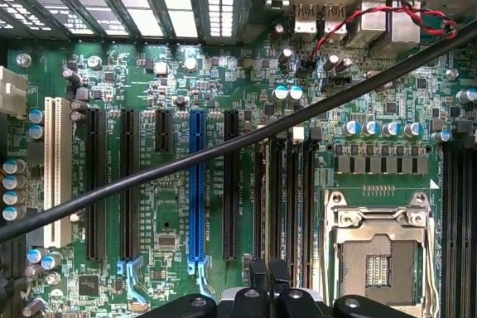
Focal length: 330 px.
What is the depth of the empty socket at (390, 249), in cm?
22.1
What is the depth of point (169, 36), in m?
0.19
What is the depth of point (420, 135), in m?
0.21
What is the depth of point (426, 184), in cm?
21.2
